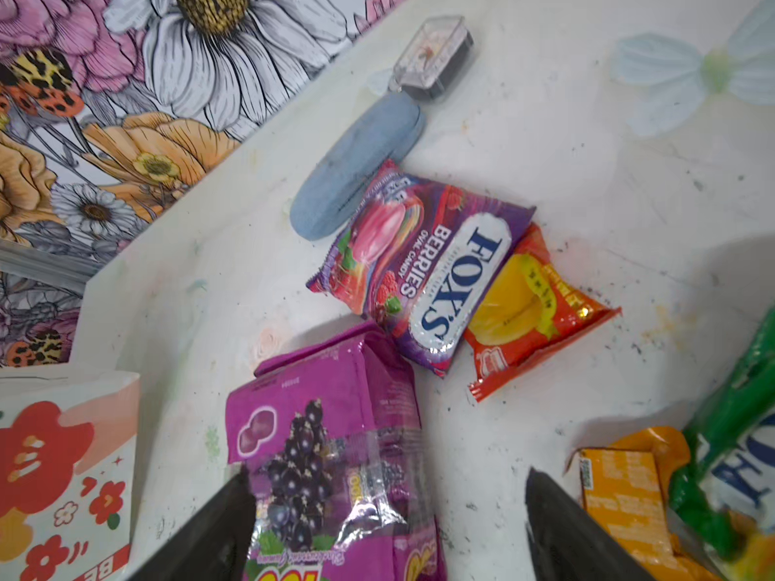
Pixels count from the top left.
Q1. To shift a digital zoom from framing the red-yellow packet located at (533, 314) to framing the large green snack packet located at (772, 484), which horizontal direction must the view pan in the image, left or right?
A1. right

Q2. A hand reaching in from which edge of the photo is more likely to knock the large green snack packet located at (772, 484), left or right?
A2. right

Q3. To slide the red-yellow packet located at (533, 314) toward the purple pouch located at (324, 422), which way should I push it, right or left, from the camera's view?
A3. left

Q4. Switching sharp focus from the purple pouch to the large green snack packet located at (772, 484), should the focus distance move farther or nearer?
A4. nearer

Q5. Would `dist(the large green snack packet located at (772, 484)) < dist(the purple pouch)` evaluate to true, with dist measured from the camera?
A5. yes

